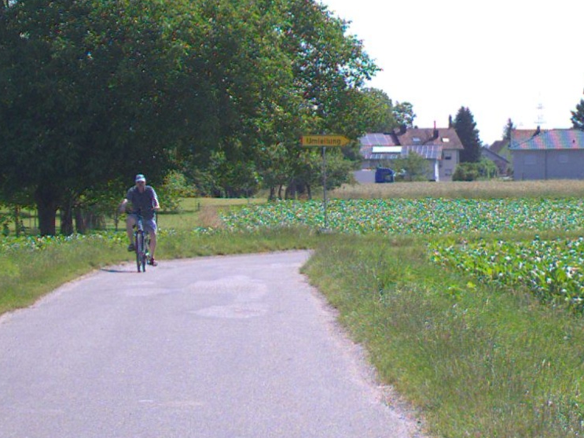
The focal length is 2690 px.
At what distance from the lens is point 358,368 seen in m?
20.6

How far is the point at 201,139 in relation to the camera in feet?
256

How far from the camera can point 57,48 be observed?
76555mm

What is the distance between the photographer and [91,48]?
249 ft

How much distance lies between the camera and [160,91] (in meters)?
76.7

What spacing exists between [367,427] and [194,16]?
202 feet

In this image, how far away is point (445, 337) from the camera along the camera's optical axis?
19.9 m

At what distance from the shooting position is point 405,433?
15.4m

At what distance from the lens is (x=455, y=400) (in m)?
16.5

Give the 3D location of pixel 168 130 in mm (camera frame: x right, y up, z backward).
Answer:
(-3598, 2542, -78464)

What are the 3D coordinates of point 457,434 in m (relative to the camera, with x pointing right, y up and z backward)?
(0.93, -1.19, -15.02)

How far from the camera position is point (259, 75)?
249 feet

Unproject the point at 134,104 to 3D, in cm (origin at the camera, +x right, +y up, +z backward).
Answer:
(-455, 326, -7782)

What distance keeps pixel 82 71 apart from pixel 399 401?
5982 centimetres
